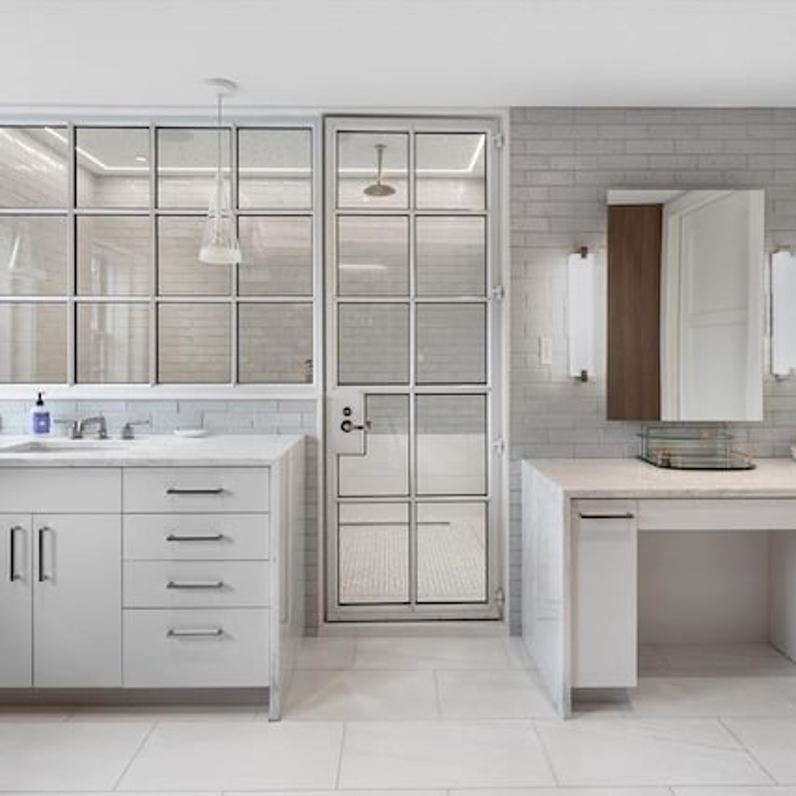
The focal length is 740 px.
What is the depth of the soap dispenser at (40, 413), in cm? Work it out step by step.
Opposite edges: (41, 392), (41, 435)
Actual span ≈ 20.1 cm
Apparent span = 435 − 392 = 43 px
Distance = focal length × actual span ÷ apparent span = 740 × 20.1 ÷ 43 = 345.9 cm
